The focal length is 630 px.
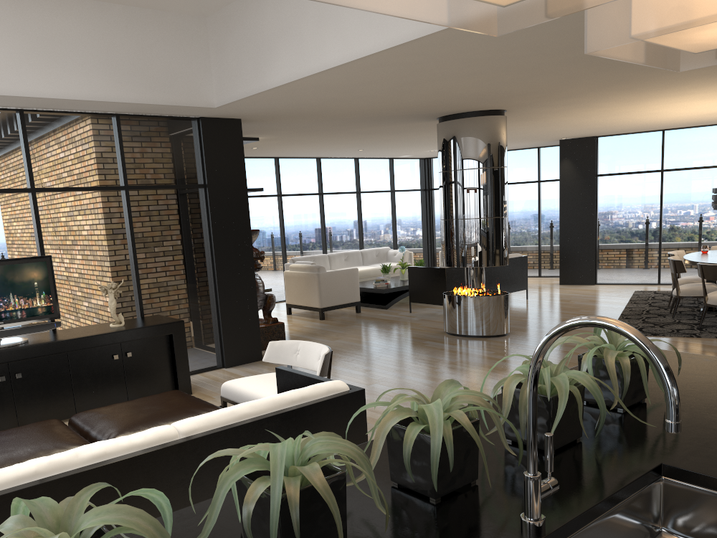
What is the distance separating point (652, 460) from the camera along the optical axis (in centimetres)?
144

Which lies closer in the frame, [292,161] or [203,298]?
[203,298]

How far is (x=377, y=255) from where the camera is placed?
13475 millimetres

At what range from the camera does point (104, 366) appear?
18.5 feet

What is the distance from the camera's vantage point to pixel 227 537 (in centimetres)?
119

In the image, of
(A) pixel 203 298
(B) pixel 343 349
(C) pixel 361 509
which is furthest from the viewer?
(B) pixel 343 349

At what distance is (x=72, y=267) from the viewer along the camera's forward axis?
6135 mm

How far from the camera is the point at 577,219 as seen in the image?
39.7ft

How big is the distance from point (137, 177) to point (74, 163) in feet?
2.00

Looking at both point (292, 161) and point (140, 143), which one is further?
point (292, 161)

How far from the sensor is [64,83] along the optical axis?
547 centimetres

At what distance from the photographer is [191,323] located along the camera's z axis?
6.93m

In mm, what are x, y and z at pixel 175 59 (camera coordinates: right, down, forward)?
(-1700, -1934, 6082)

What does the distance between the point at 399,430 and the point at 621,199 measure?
457 inches

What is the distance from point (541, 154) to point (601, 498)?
13062 millimetres

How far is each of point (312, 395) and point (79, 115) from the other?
4.38m

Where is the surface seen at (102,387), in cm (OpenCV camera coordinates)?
(-231, 107, 563)

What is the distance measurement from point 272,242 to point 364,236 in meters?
2.31

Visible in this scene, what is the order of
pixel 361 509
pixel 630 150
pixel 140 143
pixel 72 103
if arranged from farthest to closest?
1. pixel 630 150
2. pixel 140 143
3. pixel 72 103
4. pixel 361 509

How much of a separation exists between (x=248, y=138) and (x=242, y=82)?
298 centimetres

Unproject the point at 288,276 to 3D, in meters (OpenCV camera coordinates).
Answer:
(-1.16, 0.13, 10.51)

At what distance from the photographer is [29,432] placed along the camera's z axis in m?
3.73

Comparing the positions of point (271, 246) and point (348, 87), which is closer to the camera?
point (348, 87)
